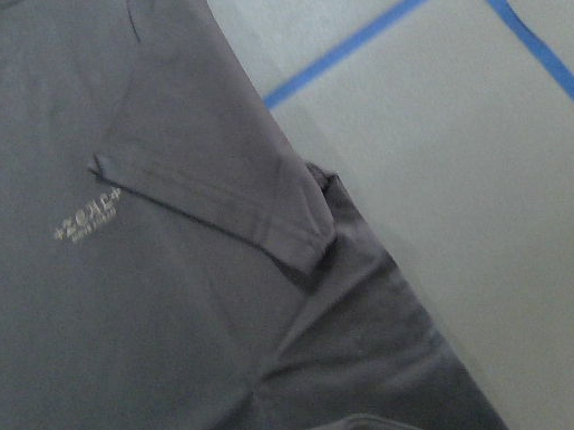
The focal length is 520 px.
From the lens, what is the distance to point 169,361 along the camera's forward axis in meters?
0.315

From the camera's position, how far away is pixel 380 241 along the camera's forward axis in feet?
0.998

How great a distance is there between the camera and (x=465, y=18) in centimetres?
32.0

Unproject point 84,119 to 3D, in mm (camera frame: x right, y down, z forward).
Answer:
(-141, -67, 362)

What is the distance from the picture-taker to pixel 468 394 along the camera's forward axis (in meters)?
0.275

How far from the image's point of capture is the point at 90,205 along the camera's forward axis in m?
0.349

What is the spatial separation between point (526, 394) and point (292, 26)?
266 millimetres

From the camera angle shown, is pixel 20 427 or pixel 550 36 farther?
pixel 20 427

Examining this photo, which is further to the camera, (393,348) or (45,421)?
(45,421)

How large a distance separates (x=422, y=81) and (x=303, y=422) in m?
0.215

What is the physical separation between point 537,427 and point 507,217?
0.113 m

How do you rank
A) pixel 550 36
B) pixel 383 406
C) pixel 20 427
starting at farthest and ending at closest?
pixel 20 427
pixel 550 36
pixel 383 406

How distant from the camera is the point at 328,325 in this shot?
0.982 ft

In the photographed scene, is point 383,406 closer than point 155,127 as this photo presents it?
Yes

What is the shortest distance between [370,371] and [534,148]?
159 mm

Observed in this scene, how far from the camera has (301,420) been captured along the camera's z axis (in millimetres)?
292

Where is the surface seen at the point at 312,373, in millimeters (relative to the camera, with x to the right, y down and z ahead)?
(15, 91, 295)

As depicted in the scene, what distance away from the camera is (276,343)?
0.303 m

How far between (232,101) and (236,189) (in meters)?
0.061

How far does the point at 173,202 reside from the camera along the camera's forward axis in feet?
1.101

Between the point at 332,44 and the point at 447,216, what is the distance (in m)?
0.135

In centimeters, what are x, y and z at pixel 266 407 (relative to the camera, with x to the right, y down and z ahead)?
(-1.1, 11.1, 29.8)

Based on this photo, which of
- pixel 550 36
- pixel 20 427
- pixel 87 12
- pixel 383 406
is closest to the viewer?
pixel 383 406
